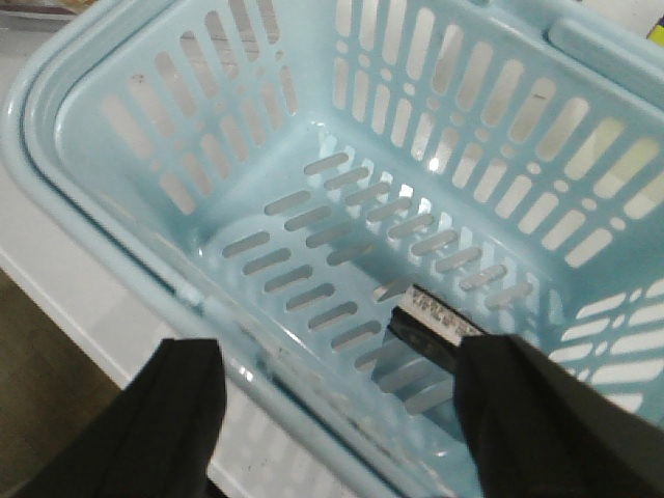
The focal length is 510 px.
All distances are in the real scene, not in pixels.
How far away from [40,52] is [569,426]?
257mm

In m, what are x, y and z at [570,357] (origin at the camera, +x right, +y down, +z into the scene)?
(0.142, 0.071, 0.303)

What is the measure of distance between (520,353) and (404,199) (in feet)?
1.005

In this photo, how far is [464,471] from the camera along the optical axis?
1.089 ft

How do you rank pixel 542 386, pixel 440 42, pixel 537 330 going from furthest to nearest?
pixel 537 330
pixel 440 42
pixel 542 386

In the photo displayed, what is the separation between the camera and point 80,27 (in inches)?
9.55

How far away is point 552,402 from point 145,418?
0.068 m

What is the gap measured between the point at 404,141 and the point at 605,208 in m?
0.145

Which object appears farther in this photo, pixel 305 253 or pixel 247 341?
pixel 305 253

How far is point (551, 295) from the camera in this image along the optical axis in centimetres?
37.1

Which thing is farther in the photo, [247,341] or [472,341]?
[247,341]

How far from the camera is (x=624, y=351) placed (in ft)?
0.827

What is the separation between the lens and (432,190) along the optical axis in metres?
0.399

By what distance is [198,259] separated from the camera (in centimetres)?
38.6

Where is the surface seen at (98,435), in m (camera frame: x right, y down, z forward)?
(-0.036, 0.031, 0.081)

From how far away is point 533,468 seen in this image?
7.5 centimetres

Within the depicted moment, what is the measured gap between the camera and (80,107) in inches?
9.74
